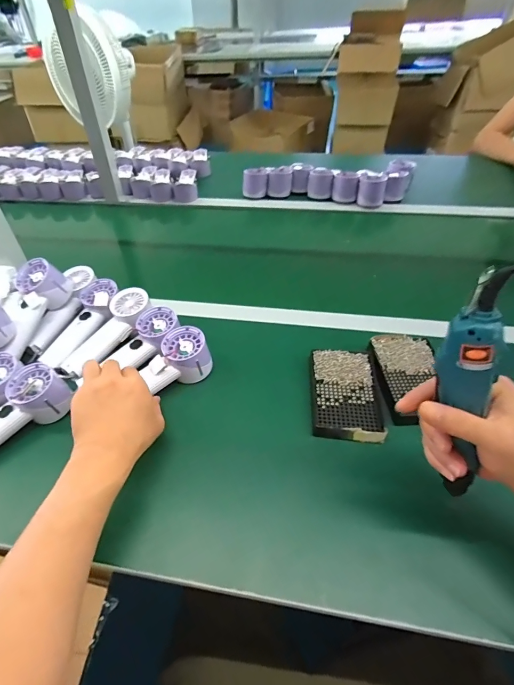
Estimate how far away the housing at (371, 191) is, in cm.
90.8
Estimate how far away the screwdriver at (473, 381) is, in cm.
31.1
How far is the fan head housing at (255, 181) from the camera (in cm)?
97.7
